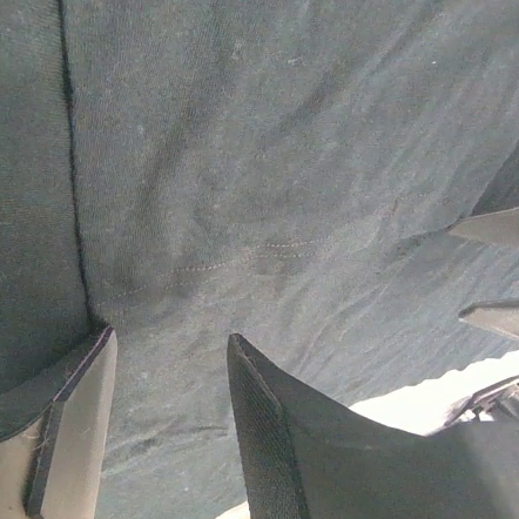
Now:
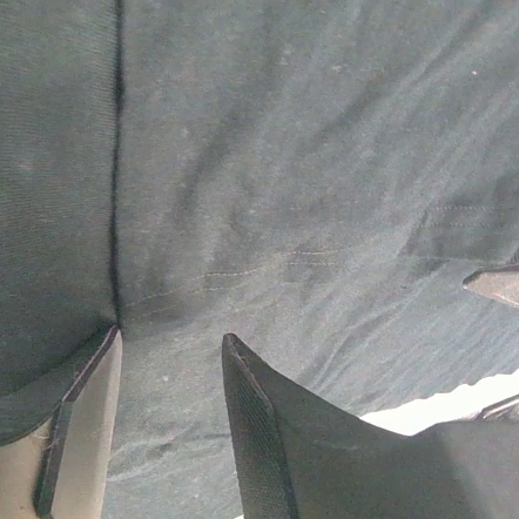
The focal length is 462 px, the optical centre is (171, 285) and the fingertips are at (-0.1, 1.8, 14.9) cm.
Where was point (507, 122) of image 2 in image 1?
[471, 110]
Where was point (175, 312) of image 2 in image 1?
[147, 308]
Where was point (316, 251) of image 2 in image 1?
[285, 244]
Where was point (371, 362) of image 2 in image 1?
[354, 351]
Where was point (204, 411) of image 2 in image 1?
[186, 405]
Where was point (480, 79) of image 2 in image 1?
[441, 68]
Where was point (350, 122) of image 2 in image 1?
[310, 115]
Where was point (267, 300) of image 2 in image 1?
[240, 292]
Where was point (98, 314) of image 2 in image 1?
[71, 315]
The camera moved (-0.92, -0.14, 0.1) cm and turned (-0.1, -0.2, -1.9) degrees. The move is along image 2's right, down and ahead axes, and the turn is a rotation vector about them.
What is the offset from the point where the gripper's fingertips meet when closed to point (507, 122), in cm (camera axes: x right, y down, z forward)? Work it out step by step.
Same point in image 1: (471, 110)
Lens distortion: small
Without the rotation = (471, 110) rotated by (0.1, 0.2, 1.9) degrees = (479, 119)
Shift in x = 479 - 507 = -28 px
Pixels from centre = 479 - 171 = 308 px
Depth = (focal length * move right - pixels from centre * move ahead) / shift = (462 * (-0.92) - 308 * 0.1) / (-28) = (-425.04 - 30.8) / (-28) = -455.84 / (-28) = 16.3 cm
Right of the camera ≈ 12.1 cm
Down from the camera ≈ -5.8 cm
From the fingertips = (right, down, depth) - fingertips = (12.1, -5.8, 16.3) - (-0.1, 1.8, 14.9) = (12.2, -7.6, 1.4) cm
Between the fingers? no
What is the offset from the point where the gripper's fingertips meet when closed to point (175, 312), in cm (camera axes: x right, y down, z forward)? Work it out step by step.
Same point in image 1: (147, 308)
Lens distortion: small
Without the rotation = (147, 308) rotated by (0.1, 0.2, 1.9) degrees = (148, 306)
Shift in x = 148 - 175 = -27 px
Pixels from centre = 148 - 171 = -23 px
Depth = (focal length * move right - pixels from centre * move ahead) / shift = (462 * (-0.92) - (-23) * 0.1) / (-27) = (-425.04 - (-2.3)) / (-27) = -422.74 / (-27) = 15.7 cm
Right of the camera = (x - centre x) * depth / focal length = (175 - 171) * 15.7 / 462 = 0.1 cm
Down from the camera = (y - centre y) * depth / focal length = (312 - 285) * 15.7 / 462 = 0.9 cm
From the fingertips = (right, down, depth) - fingertips = (0.1, 0.9, 15.7) - (-0.1, 1.8, 14.9) = (0.2, -0.9, 0.8) cm
Between the fingers? maybe
